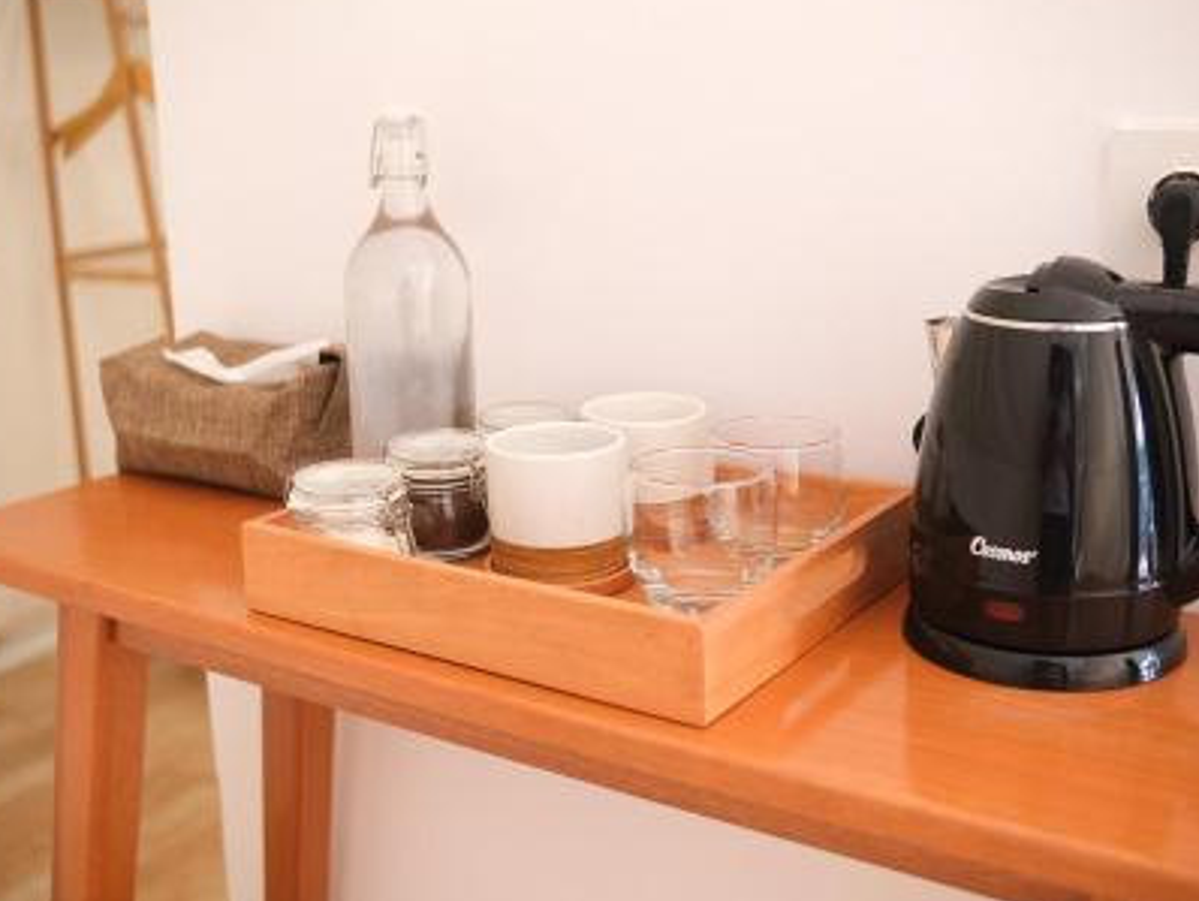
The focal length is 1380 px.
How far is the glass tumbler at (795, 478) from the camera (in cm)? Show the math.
Edges: (782, 414), (782, 556)
Physical size ≈ 9.5 cm
Size in pixels = 556 - 414 = 142 px
Distance = focal length · physical size / size in pixels = 1380 · 9.5 / 142 = 92.3 cm
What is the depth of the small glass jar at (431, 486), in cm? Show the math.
Edges: (441, 428), (441, 559)
Physical size ≈ 9.1 cm
Size in pixels = 559 - 428 = 131 px
Distance = focal length · physical size / size in pixels = 1380 · 9.1 / 131 = 95.9 cm
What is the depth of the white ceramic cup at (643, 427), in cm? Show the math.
Edges: (580, 418), (707, 405)
Physical size ≈ 9.2 cm
Size in pixels = √((707 - 580)² + (418 - 405)²) = 128 px
Distance = focal length · physical size / size in pixels = 1380 · 9.2 / 128 = 99.2 cm
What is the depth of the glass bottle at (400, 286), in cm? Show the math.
Edges: (402, 114), (411, 433)
Physical size ≈ 25.4 cm
Size in pixels = √((411 - 402)² + (433 - 114)²) = 319 px
Distance = focal length · physical size / size in pixels = 1380 · 25.4 / 319 = 109.9 cm
